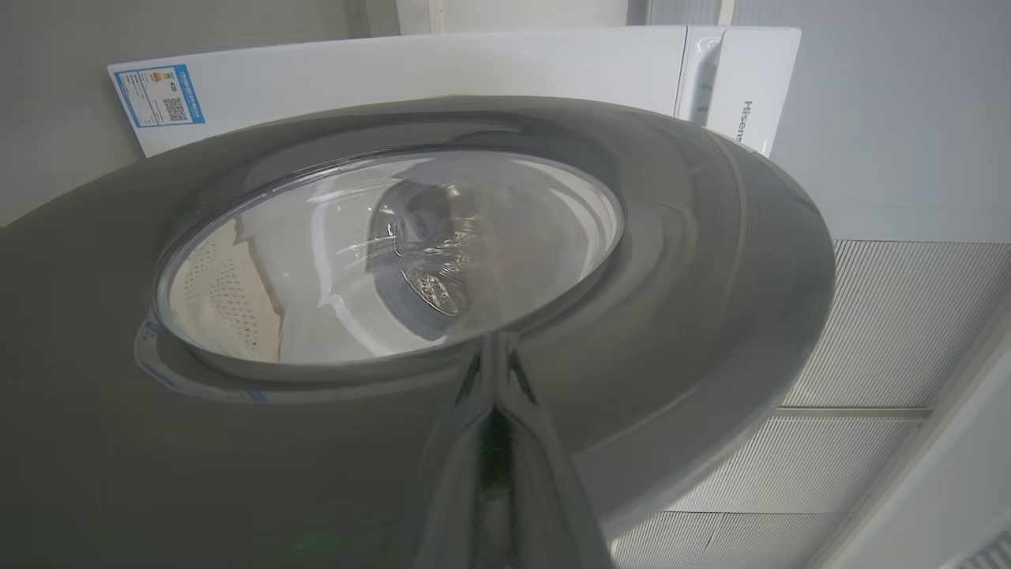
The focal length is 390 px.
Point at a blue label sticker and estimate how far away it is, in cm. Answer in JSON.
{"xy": [155, 88], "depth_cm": 45.3}
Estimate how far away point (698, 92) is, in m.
0.38
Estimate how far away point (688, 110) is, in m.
0.39
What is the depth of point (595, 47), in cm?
37.4
